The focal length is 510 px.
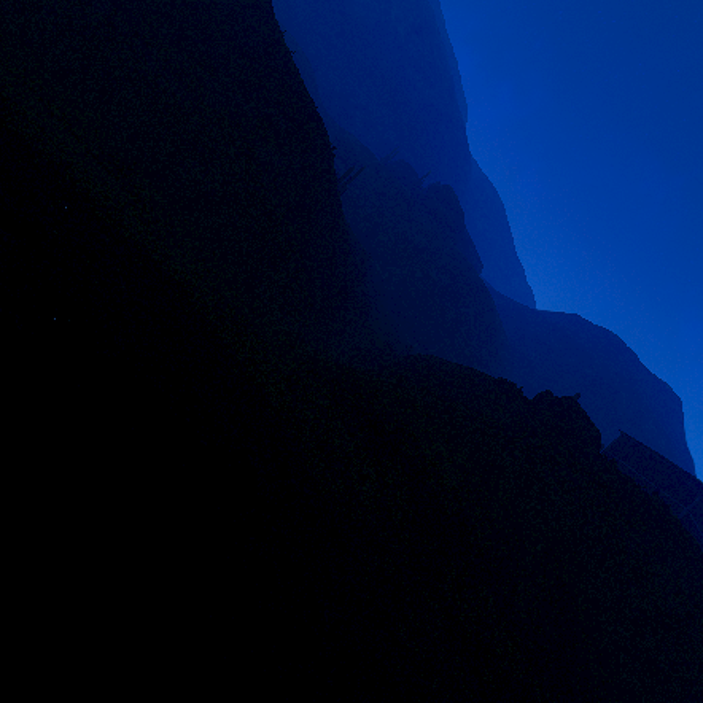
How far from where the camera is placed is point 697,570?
851 inches

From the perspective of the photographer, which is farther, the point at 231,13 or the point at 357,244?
the point at 357,244

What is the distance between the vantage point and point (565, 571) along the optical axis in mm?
19279

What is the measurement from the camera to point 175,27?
23856 millimetres

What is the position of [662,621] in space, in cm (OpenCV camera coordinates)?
(1197, 1024, 1970)

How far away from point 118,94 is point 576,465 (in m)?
26.2

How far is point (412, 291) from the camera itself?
56041 millimetres

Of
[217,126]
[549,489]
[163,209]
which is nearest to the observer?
[163,209]

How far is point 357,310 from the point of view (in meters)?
38.3

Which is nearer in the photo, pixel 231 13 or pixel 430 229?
pixel 231 13

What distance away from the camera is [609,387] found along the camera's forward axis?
7492cm

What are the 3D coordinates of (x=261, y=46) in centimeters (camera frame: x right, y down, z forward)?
(-523, -1805, 2902)

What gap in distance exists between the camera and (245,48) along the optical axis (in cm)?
2803

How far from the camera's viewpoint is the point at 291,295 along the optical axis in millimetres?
26910

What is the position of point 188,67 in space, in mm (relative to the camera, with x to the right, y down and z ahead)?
(-7644, -13491, 23556)

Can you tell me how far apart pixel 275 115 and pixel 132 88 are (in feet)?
23.8

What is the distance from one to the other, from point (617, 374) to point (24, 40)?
8154 centimetres

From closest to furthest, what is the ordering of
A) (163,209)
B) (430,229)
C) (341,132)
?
1. (163,209)
2. (430,229)
3. (341,132)

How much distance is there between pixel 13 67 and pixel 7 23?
5291 millimetres

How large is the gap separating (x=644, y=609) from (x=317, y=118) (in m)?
28.9

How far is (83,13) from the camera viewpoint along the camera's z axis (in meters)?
20.9

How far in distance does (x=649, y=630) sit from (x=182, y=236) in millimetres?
23259

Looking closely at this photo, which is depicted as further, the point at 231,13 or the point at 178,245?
the point at 231,13
